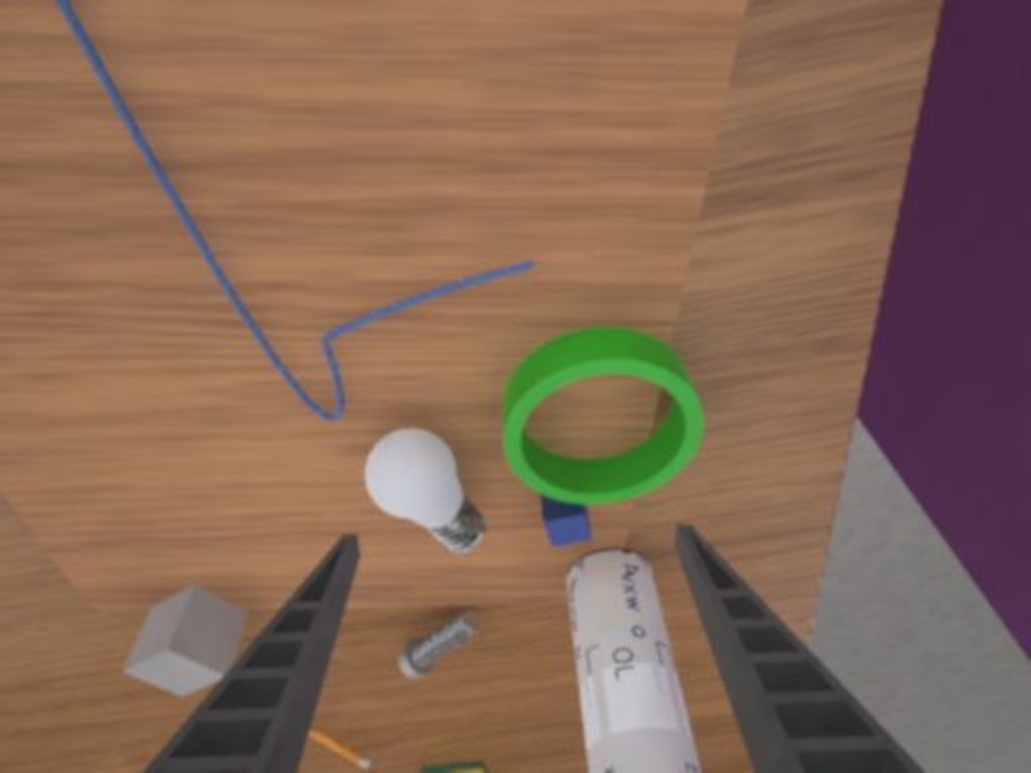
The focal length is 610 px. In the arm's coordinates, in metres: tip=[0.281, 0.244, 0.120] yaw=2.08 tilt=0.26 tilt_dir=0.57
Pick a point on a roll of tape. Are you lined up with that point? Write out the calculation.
Roll of tape: at (619, 468)
Spot straight below the gripper: (505, 293)
Error right in the image ≈ 0.055 m
Error up in the image ≈ -0.100 m
Image right, in the arm's axes = (cos(yaw), sin(yaw)) = (cos(2.08), sin(2.08)) = (-0.487, 0.873)
Image up, in the arm's axes = (-sin(yaw), cos(yaw)) = (-0.873, -0.487)
Move = error right * image right + error up * image up = 0.055 * (-0.487, 0.873) + (-0.100) * (-0.873, -0.487) = (0.061, 0.097) m
Target = tip + move = (0.281, 0.244) + (0.061, 0.097) = (0.342, 0.341) m
Length of the move = sqrt(0.061^2 + 0.097^2) = 0.115 m
Lined up (within 0.02 m)? 0.115 >= 0.02, so no
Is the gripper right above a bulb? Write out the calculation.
Bulb: at (423, 488)
Spot straight below the gripper: (505, 293)
Error right in the image ≈ -0.040 m
Error up in the image ≈ -0.075 m
Image right, in the arm's axes = (cos(yaw), sin(yaw)) = (cos(2.08), sin(2.08)) = (-0.487, 0.873)
Image up, in the arm's axes = (-sin(yaw), cos(yaw)) = (-0.873, -0.487)
Move = error right * image right + error up * image up = -0.040 * (-0.487, 0.873) + (-0.075) * (-0.873, -0.487) = (0.085, 0.002) m
Target = tip + move = (0.281, 0.244) + (0.085, 0.002) = (0.366, 0.246) m
Length of the move = sqrt(0.085^2 + 0.002^2) = 0.085 m
Lined up (within 0.02 m)? 0.085 >= 0.02, so no
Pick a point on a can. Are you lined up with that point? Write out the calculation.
Can: at (627, 669)
Spot straight below the gripper: (505, 293)
Error right in the image ≈ 0.055 m
Error up in the image ≈ -0.177 m
Image right, in the arm's axes = (cos(yaw), sin(yaw)) = (cos(2.08), sin(2.08)) = (-0.487, 0.873)
Image up, in the arm's axes = (-sin(yaw), cos(yaw)) = (-0.873, -0.487)
Move = error right * image right + error up * image up = 0.055 * (-0.487, 0.873) + (-0.177) * (-0.873, -0.487) = (0.128, 0.134) m
Target = tip + move = (0.281, 0.244) + (0.128, 0.134) = (0.409, 0.378) m
Length of the move = sqrt(0.128^2 + 0.134^2) = 0.185 m
Lined up (within 0.02 m)? 0.185 >= 0.02, so no
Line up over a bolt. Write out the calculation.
Bolt: at (433, 647)
Spot straight below the gripper: (505, 293)
Error right in the image ≈ -0.056 m
Error up in the image ≈ -0.256 m
Image right, in the arm's axes = (cos(yaw), sin(yaw)) = (cos(2.08), sin(2.08)) = (-0.487, 0.873)
Image up, in the arm's axes = (-sin(yaw), cos(yaw)) = (-0.873, -0.487)
Move = error right * image right + error up * image up = -0.056 * (-0.487, 0.873) + (-0.256) * (-0.873, -0.487) = (0.251, 0.076) m
Target = tip + move = (0.281, 0.244) + (0.251, 0.076) = (0.532, 0.320) m
Length of the move = sqrt(0.251^2 + 0.076^2) = 0.262 m
Lined up already (within 0.02 m)? 0.262 >= 0.02, so no
